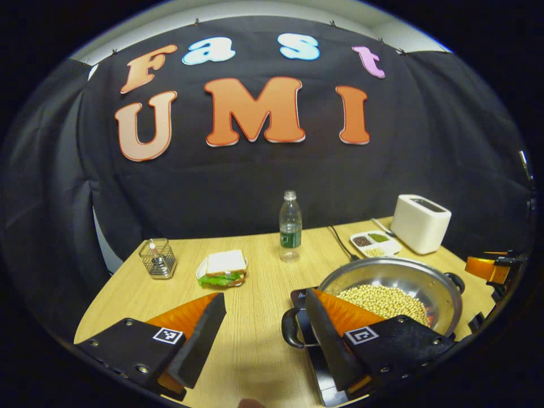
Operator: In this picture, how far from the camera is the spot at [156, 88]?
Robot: 46.2 centimetres
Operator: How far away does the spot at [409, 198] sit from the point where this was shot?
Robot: 49.2 centimetres
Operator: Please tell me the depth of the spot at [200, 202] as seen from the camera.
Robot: 67.0 centimetres
